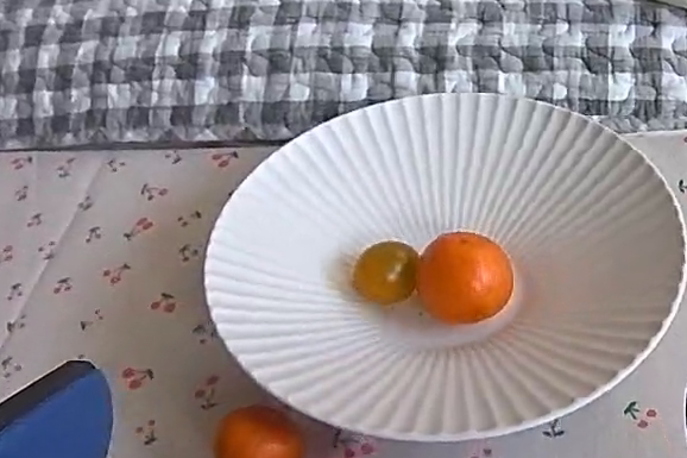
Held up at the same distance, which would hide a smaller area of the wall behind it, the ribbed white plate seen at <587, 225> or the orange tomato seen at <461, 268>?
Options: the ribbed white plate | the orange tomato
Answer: the orange tomato
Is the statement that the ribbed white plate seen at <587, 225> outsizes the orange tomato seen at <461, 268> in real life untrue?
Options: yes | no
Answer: no
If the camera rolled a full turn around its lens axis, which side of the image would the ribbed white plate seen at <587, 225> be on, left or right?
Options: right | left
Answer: right
